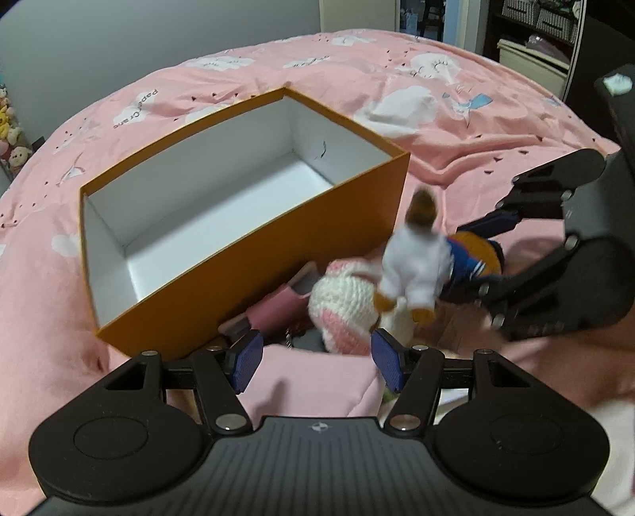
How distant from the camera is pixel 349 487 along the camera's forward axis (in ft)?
0.141

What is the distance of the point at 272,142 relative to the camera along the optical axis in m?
0.394

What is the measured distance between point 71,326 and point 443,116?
21.20 inches

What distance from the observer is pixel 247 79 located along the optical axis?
67.1 centimetres

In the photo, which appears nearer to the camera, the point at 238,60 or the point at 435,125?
the point at 435,125

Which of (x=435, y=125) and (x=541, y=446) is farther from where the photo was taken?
(x=435, y=125)

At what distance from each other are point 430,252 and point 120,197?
0.351 m

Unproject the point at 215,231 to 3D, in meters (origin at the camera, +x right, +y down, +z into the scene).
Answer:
(-0.127, -0.045, 0.357)

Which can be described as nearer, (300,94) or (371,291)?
(371,291)

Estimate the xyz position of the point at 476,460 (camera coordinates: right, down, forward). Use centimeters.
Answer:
(3.2, 3.8, 4.4)

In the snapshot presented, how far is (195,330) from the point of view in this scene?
23.0cm

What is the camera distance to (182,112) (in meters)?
0.615

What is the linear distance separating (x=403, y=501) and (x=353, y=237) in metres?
0.256

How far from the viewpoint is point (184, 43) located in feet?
4.772

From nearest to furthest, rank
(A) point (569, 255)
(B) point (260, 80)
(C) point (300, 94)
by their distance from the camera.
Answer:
(A) point (569, 255) < (C) point (300, 94) < (B) point (260, 80)

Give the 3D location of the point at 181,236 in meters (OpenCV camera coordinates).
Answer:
(-0.175, -0.040, 0.357)

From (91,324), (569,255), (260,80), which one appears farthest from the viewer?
(260,80)

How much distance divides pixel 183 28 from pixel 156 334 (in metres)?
2.174

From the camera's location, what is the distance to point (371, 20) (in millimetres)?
1634

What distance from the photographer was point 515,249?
23.2cm

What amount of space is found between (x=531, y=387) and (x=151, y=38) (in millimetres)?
2351

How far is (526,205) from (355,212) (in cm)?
14.7

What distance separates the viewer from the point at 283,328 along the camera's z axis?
0.791 feet
